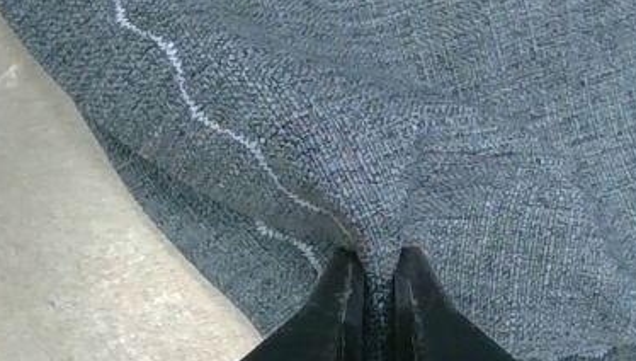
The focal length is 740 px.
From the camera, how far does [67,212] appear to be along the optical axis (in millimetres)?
184

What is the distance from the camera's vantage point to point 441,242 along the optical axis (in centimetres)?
16.4

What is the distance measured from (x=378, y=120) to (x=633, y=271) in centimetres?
8.4

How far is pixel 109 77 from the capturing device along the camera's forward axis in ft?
0.486

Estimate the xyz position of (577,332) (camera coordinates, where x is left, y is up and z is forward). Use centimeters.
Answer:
(-6.2, -3.6, 17.1)

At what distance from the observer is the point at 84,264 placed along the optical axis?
0.185 meters

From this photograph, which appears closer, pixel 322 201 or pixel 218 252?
pixel 322 201

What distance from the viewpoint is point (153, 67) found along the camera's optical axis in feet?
0.468

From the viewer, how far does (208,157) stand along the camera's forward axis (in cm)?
14.2

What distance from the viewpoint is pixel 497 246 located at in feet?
0.546

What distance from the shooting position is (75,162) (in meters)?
0.182

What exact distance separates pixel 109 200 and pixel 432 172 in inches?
3.08

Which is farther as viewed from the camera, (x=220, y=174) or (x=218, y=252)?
(x=218, y=252)

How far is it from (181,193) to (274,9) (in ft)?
0.155

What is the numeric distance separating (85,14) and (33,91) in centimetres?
3.7

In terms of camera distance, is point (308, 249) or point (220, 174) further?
point (308, 249)

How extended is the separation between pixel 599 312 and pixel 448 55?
7.1 centimetres

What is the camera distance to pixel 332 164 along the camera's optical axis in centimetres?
12.7

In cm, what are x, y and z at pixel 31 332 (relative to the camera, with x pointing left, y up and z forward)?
(7.0, -3.7, 18.8)

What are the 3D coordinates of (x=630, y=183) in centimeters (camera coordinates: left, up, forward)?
(-7.5, -0.1, 17.0)

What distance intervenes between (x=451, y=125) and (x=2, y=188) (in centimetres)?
10.8
